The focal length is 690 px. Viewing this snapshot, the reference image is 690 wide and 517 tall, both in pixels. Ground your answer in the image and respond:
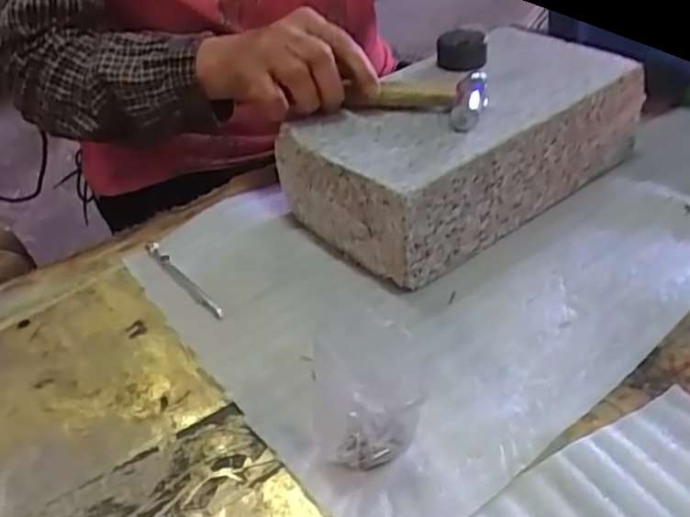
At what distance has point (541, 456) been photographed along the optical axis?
0.337 meters

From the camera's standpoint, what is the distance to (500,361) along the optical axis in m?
0.391

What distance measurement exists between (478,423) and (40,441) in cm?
24.1

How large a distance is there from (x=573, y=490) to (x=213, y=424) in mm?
190

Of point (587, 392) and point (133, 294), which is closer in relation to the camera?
point (587, 392)

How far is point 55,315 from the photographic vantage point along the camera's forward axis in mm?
466

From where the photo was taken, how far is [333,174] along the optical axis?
441mm

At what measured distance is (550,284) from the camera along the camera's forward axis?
43.8 cm

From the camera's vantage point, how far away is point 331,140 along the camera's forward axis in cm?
46.5

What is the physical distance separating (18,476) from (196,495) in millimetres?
100

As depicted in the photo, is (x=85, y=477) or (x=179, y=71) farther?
(x=179, y=71)

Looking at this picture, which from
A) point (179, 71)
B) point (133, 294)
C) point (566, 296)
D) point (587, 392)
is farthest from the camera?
point (179, 71)

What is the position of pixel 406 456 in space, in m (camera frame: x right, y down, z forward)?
(0.031, 0.100, 0.344)

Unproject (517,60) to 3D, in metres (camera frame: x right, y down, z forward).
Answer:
(0.135, -0.154, 0.534)

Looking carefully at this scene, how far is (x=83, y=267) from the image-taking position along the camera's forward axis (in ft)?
1.647

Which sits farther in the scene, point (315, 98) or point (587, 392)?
point (315, 98)

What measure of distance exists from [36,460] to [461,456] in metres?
0.228

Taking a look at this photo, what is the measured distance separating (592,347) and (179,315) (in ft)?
0.847

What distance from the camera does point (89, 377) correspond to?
0.418 m

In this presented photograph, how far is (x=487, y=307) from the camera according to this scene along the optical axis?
0.430m

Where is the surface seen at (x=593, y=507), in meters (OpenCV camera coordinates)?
(0.114, 0.115, 0.315)

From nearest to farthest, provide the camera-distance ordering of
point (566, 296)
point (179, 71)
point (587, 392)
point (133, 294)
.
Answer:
1. point (587, 392)
2. point (566, 296)
3. point (133, 294)
4. point (179, 71)

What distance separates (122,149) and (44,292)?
20.8 cm
